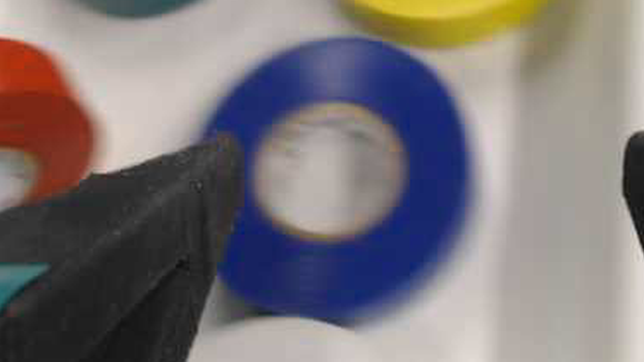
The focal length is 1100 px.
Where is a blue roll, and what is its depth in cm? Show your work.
Pixel: (341, 174)
Opposite edges: (326, 41), (354, 319)
Size in the image = √((354 - 326)² + (319 - 41)²) = 279 px
Physical size ≈ 7.2 cm
Distance from the camera = focal length · physical size / size in the image = 1100 · 7.2 / 279 = 28.4 cm
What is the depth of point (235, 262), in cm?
26.9
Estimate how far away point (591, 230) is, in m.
0.259
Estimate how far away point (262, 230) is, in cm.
27.0
